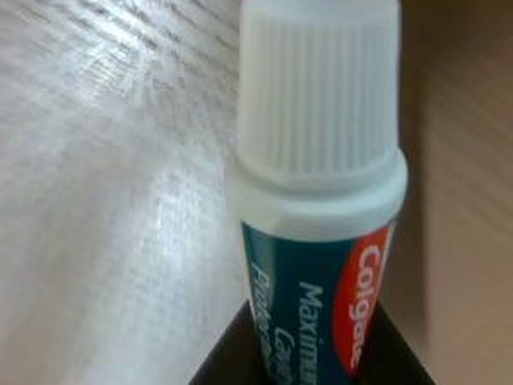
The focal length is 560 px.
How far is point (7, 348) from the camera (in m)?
0.156
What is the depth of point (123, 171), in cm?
12.6
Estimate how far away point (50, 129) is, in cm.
12.0
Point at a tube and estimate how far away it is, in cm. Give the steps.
Pixel: (315, 168)
Opposite edges: (228, 204), (400, 204)
Apparent span = 400 − 228 = 172 px
Physical span ≈ 1.8 cm
Distance = focal length × physical span ÷ apparent span = 560 × 1.8 ÷ 172 = 5.9 cm
